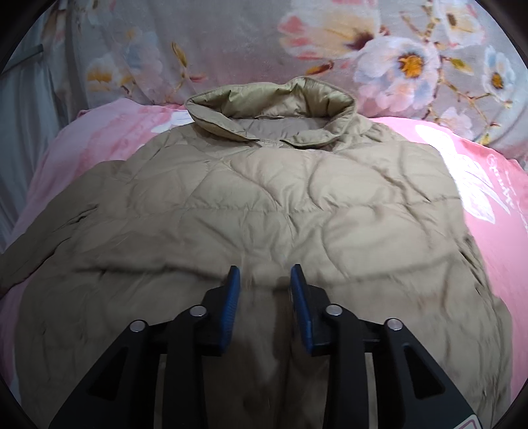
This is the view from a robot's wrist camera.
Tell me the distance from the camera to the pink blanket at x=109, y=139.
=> 31.0 cm
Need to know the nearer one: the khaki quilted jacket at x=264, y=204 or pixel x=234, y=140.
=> the khaki quilted jacket at x=264, y=204
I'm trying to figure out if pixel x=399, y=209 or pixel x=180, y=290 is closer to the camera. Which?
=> pixel x=180, y=290
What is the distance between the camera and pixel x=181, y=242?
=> 14.6 cm
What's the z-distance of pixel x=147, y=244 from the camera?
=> 14.4 cm
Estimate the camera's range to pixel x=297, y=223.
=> 15.9 cm
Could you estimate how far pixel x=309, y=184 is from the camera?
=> 17.9 cm
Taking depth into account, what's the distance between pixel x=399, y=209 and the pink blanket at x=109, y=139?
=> 50.1 cm
